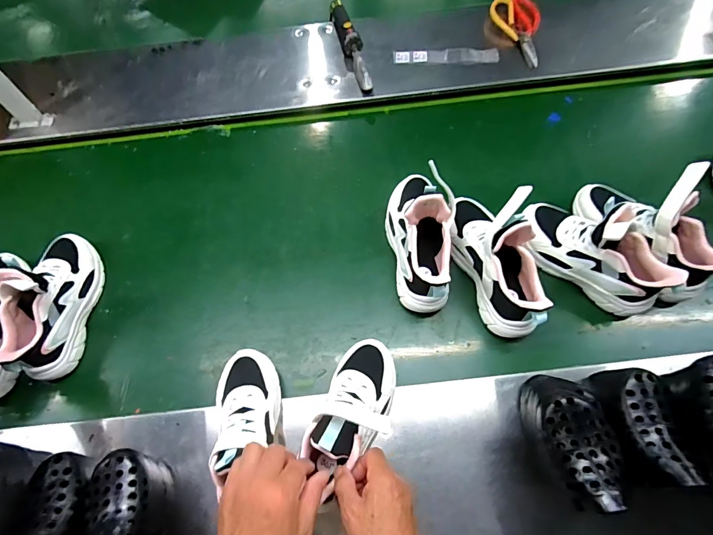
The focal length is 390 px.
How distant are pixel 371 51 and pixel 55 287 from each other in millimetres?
743

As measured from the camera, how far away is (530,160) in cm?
79.5

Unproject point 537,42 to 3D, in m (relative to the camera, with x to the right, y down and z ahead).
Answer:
(0.369, -0.462, 0.847)

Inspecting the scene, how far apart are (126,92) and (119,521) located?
2.601ft

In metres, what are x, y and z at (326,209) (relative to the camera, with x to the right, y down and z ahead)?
(-0.060, -0.108, 0.729)

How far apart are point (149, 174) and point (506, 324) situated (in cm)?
71.9

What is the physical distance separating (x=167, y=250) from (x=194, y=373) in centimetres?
23.7

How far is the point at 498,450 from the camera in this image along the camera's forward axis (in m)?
0.535

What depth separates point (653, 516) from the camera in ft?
1.619

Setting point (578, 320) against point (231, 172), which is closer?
point (578, 320)

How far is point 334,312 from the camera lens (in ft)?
2.094

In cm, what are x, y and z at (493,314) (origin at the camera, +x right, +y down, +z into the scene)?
(20.9, 7.4, 61.1)

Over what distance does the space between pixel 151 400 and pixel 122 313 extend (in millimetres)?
156

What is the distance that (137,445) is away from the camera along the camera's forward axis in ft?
1.720

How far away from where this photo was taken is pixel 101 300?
0.640 meters

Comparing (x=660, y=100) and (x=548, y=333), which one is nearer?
(x=548, y=333)

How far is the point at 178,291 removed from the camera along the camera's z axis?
2.109 feet

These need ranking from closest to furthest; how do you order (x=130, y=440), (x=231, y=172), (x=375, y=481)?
(x=375, y=481), (x=130, y=440), (x=231, y=172)

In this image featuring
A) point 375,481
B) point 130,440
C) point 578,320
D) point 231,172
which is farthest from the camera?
point 231,172

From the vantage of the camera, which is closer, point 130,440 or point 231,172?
point 130,440

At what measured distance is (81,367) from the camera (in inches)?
23.75

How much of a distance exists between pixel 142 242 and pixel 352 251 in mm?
392

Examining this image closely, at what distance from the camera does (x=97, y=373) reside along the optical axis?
607mm
